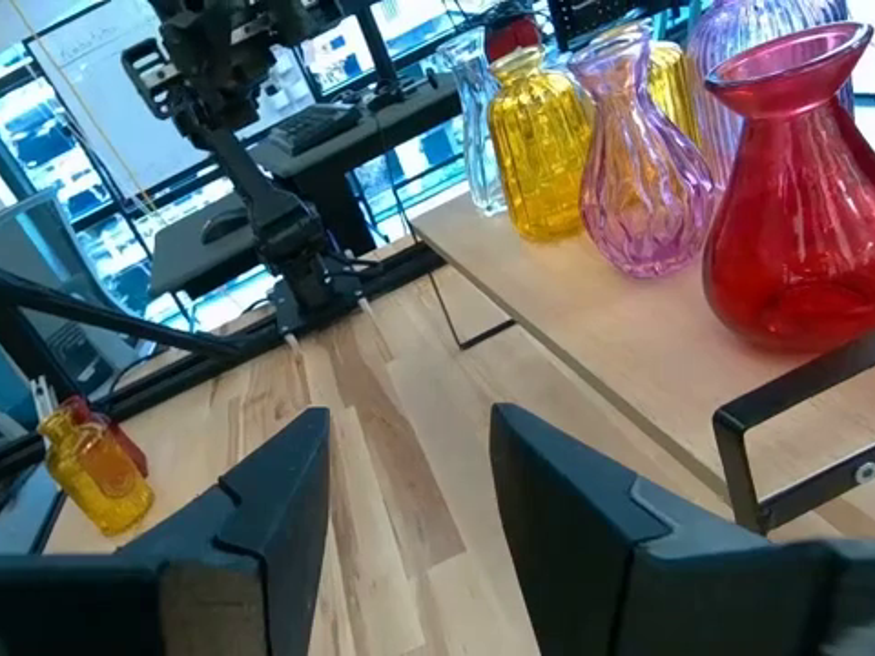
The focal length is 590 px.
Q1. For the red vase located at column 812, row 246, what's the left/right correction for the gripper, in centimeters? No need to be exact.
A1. Right by 14 cm

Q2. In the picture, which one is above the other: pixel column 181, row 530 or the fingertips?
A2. The fingertips

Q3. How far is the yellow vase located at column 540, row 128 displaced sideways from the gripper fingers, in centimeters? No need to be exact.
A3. Right by 10 cm

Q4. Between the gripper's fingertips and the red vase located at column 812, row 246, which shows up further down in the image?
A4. The gripper's fingertips

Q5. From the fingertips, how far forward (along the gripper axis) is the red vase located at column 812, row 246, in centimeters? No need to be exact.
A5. Around 9 cm

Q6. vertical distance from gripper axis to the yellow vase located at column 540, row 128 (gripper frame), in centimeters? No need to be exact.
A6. Up by 4 cm

